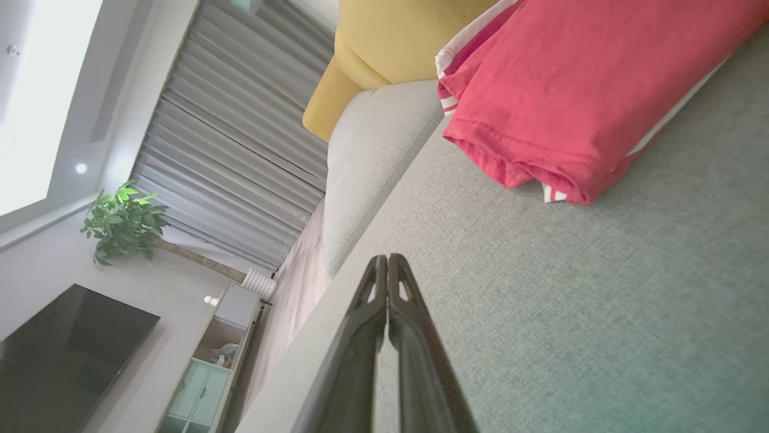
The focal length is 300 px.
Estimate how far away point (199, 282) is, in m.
3.079
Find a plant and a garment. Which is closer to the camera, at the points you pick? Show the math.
Plant: pixel (124, 222), depth ≈ 268.5 cm
Garment: pixel (576, 90), depth ≈ 15.4 cm
Compare the depths: 15.4 < 268.5
Answer: garment
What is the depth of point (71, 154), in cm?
256.8
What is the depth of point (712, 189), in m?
0.118
